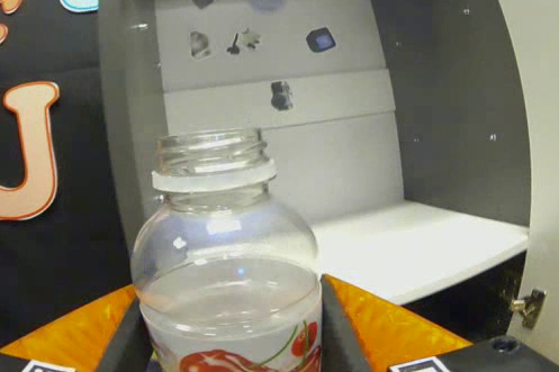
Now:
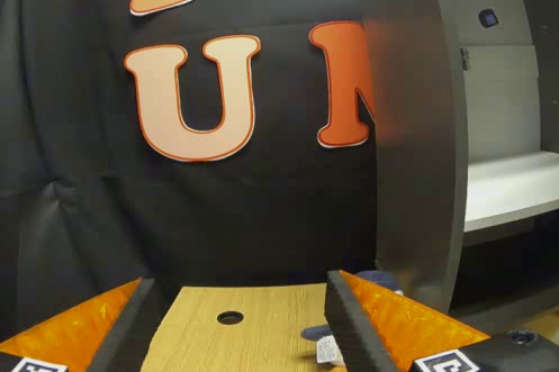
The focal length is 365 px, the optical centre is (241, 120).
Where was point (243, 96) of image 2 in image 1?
[43, 149]
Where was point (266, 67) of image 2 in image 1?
[69, 117]
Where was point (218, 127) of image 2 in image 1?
[23, 184]
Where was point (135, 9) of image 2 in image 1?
out of view
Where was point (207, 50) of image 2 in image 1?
[8, 99]
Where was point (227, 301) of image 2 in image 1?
hidden
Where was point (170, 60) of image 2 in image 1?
out of view
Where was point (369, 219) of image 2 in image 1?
hidden
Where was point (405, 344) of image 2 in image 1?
on the gripper
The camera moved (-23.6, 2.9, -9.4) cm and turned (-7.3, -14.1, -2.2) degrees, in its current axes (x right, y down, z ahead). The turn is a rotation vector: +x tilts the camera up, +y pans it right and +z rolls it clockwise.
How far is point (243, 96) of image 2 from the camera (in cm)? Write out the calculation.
Same point in image 1: (43, 149)
Lens distortion: too large to triangulate
Depth ≈ 84.7 cm
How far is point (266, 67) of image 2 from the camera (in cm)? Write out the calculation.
Same point in image 1: (69, 117)
Lens distortion: too large to triangulate
Depth ≈ 83.7 cm
